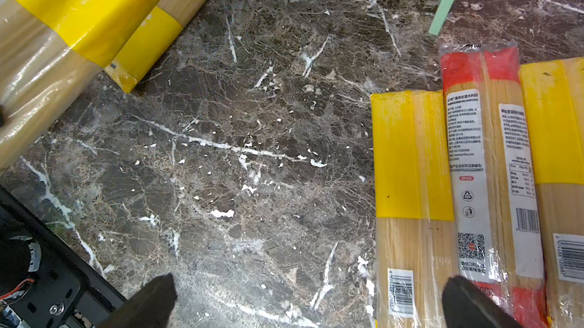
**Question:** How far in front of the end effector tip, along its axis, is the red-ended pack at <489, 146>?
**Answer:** 18.9 cm

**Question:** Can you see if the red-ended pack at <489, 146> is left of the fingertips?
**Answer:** Nope

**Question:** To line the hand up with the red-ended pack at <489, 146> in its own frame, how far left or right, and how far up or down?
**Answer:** Right by 19.7 cm, down by 5.2 cm

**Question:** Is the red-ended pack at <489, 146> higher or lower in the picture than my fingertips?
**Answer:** Higher

